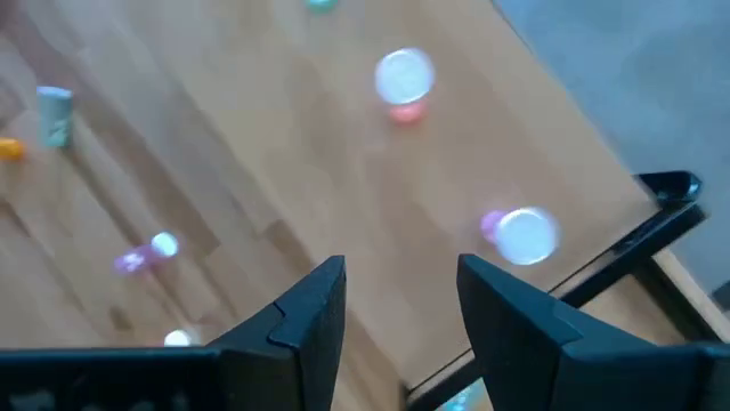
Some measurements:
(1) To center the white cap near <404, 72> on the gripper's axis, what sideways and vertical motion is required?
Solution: Shift 5 mm to the right and 53 mm up.
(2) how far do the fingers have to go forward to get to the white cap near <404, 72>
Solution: Estimated 97 mm.
